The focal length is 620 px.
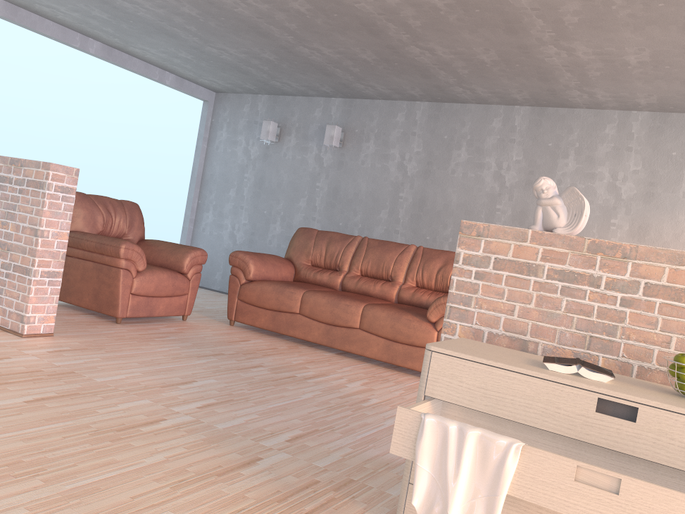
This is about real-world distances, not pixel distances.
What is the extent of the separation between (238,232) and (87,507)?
5.91m

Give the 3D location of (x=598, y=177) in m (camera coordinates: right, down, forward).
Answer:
(2.33, -0.72, 5.65)

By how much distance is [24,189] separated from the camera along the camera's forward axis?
382cm

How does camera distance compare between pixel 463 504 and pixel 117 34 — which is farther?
pixel 117 34

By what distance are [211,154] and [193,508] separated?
21.1 feet

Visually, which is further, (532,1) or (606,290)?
(532,1)

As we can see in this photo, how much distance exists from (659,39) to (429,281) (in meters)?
2.44

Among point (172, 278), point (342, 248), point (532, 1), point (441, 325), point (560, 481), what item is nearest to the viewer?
point (560, 481)

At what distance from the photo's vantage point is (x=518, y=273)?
2334 millimetres

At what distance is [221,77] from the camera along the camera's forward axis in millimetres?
7054

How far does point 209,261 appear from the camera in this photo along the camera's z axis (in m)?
7.83

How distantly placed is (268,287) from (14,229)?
78.9 inches

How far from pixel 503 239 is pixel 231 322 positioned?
3492 mm

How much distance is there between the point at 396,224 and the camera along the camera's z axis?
6608mm

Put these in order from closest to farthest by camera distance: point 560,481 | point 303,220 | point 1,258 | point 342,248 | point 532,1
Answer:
point 560,481, point 532,1, point 1,258, point 342,248, point 303,220

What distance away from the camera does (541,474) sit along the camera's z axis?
1.62m

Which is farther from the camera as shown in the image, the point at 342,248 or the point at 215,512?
the point at 342,248

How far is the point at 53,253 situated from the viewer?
3.82 meters

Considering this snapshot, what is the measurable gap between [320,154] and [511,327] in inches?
200

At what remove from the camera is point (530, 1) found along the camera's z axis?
3.66 metres

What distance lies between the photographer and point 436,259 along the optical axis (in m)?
5.33

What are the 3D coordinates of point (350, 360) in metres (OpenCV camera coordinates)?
(0.06, 0.79, 4.79)

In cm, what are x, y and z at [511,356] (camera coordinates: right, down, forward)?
(56, 33, 207)
